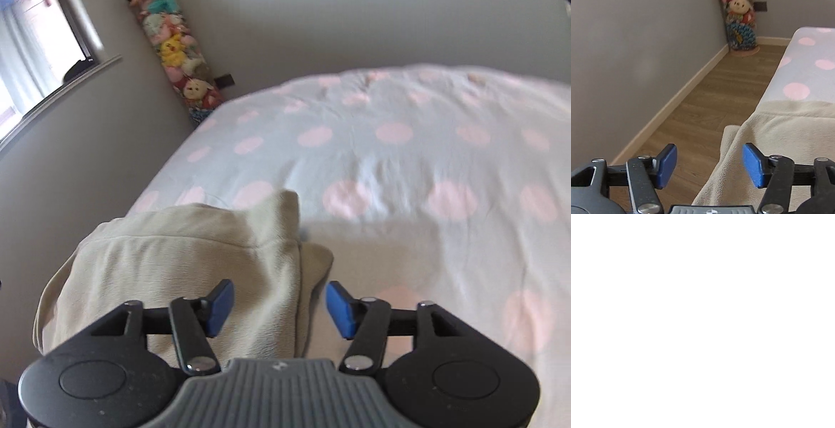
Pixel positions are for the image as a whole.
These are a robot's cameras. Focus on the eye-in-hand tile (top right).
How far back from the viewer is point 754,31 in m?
1.65

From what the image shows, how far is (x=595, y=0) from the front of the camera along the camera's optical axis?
0.79 metres

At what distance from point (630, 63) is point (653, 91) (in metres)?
0.24

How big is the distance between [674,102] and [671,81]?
0.454 ft

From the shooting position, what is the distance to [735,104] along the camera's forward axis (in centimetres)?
126.8

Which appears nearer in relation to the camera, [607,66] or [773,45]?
[607,66]

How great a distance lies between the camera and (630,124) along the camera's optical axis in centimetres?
111.9

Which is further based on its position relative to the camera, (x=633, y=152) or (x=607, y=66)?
(x=633, y=152)

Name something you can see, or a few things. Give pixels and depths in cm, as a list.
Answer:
- wooden floor [710,93]: 141.0 cm

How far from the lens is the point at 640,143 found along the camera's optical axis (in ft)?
3.83

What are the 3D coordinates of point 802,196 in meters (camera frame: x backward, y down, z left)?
(-0.230, 0.116, -0.125)

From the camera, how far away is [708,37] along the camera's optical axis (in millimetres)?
1552

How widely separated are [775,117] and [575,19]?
34.33 inches

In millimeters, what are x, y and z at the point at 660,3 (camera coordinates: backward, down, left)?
(-1107, -606, 253)

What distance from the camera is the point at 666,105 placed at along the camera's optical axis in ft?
4.31

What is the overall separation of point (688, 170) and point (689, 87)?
0.66m

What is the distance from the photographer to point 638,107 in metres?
1.14

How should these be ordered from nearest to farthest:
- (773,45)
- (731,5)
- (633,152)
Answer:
(633,152) < (731,5) < (773,45)
